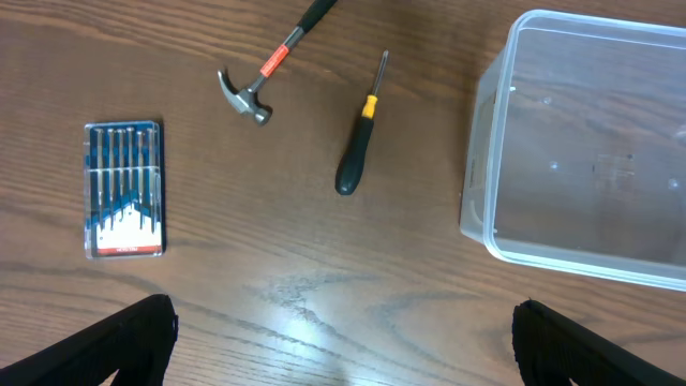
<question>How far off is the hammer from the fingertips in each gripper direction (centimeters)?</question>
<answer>10 left, 1 up, 28 forward</answer>
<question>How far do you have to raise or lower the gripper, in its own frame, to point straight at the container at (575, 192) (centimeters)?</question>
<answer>8 down</answer>
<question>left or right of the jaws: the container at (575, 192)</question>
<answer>right</answer>
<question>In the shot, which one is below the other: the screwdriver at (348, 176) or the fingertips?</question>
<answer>the fingertips</answer>
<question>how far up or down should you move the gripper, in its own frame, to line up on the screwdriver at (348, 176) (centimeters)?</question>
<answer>6 down</answer>
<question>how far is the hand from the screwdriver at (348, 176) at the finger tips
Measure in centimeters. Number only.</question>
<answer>24</answer>
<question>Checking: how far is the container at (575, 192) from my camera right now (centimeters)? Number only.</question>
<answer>34</answer>
